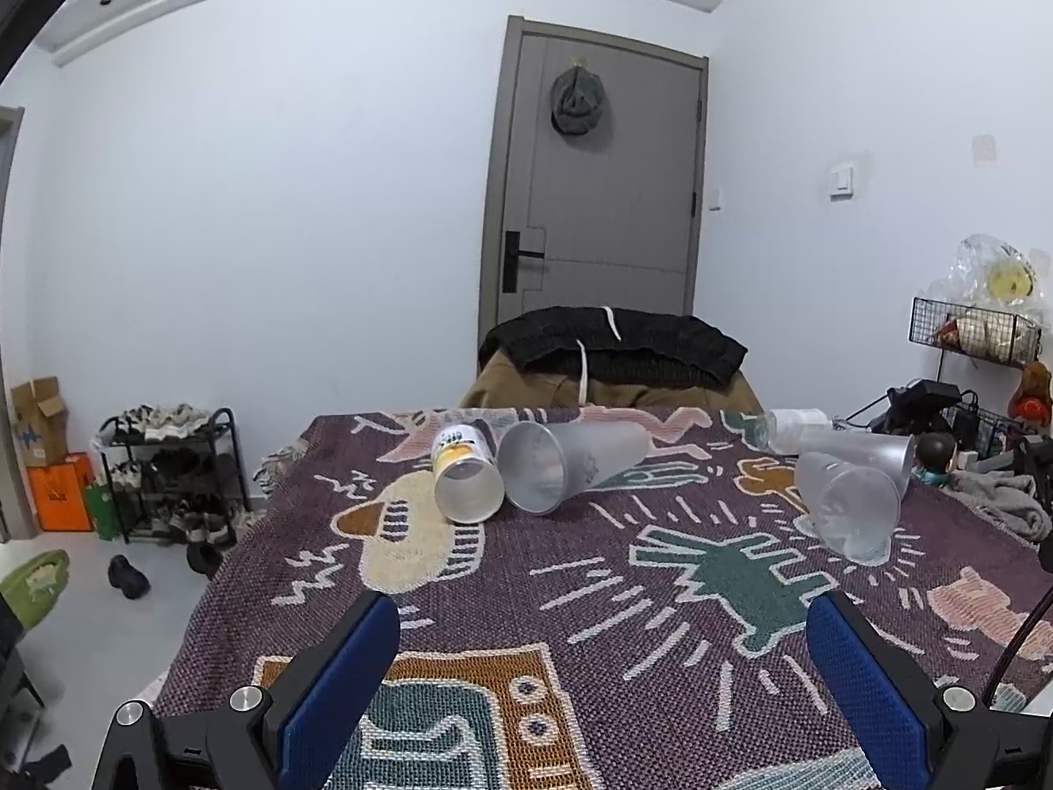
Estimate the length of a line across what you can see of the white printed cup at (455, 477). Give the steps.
True size ≈ 5.8 cm
Edges: (434, 485), (496, 464)
Size in pixels = √((496 - 434)² + (485 - 464)²) = 65 px
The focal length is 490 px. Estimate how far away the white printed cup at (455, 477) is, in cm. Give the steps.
Depth = focal length · true size / size in pixels = 490 · 5.8 / 65 = 43.7 cm
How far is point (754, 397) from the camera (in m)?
0.911
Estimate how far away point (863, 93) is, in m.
0.948
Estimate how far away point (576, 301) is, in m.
1.858
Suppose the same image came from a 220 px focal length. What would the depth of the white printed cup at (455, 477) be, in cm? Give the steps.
Depth = focal length · true size / size in pixels = 220 · 5.8 / 65 = 19.6 cm
